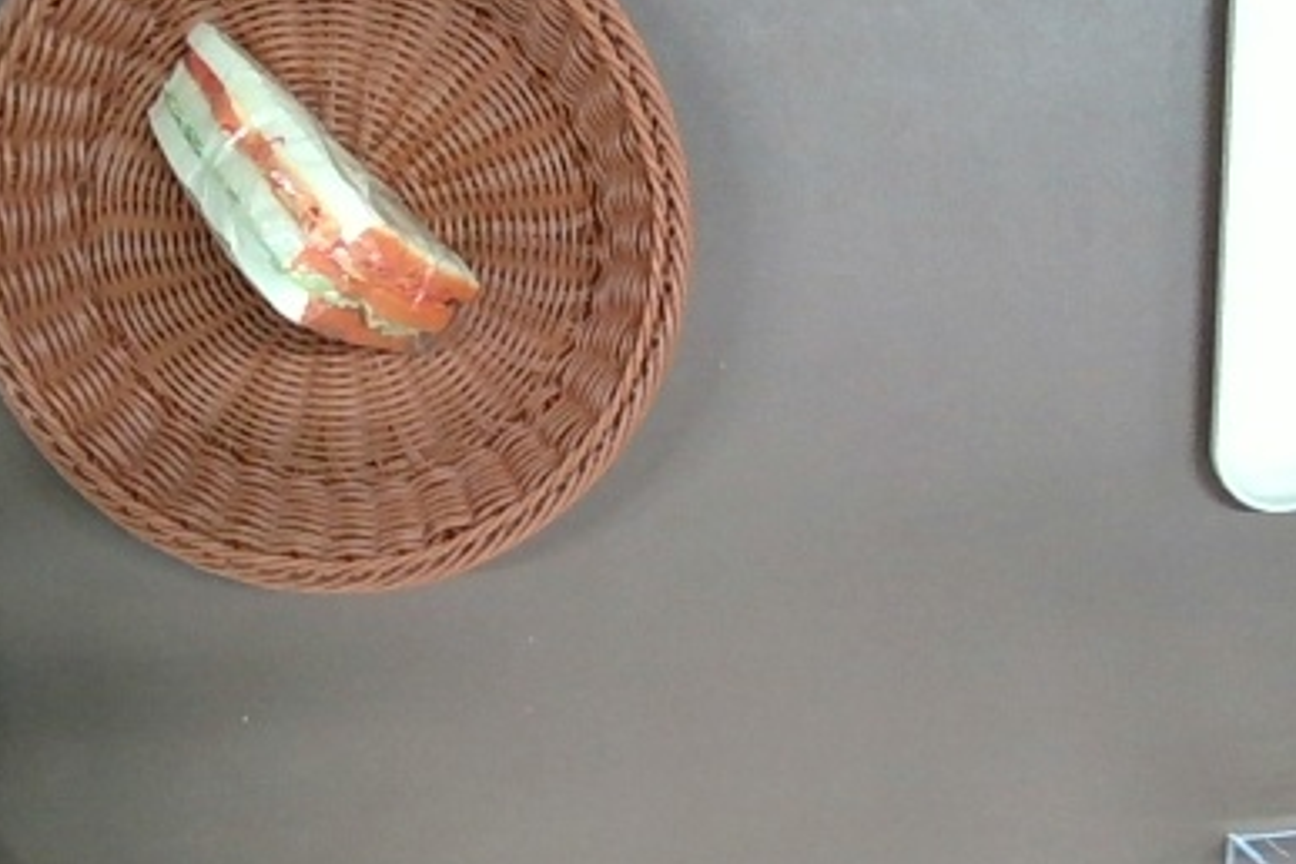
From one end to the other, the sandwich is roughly 147 millimeters.
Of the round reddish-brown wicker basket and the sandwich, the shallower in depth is the sandwich.
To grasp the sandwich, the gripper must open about 57 millimeters.
